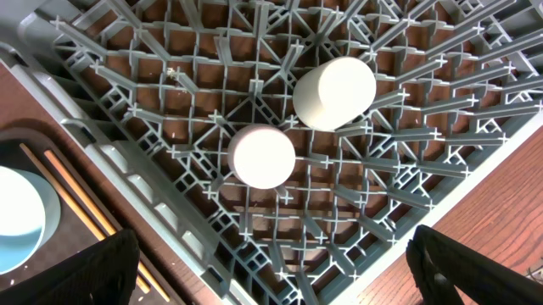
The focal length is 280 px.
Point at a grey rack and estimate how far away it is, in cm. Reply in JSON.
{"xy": [385, 146], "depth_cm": 35.5}
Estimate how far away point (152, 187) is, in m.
0.289
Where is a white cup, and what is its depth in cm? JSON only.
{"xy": [334, 90], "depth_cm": 25.7}
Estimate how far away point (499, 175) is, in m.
0.384
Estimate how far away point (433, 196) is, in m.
0.363
